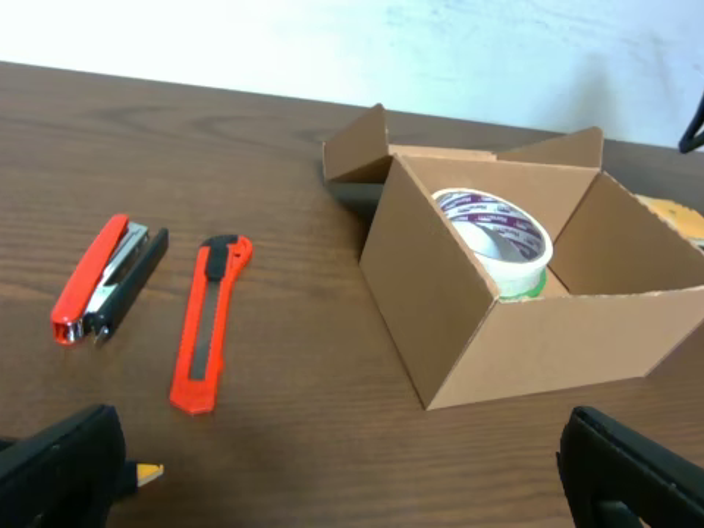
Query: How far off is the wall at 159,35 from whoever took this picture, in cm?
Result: 51.2cm.
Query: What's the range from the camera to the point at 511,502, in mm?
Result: 257mm.
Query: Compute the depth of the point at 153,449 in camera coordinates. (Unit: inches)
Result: 9.0in.
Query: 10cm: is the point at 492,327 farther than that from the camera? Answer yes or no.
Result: Yes.
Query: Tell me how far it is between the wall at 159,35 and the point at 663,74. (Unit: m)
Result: 0.702m.
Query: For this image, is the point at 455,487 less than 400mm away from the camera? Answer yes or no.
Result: Yes.
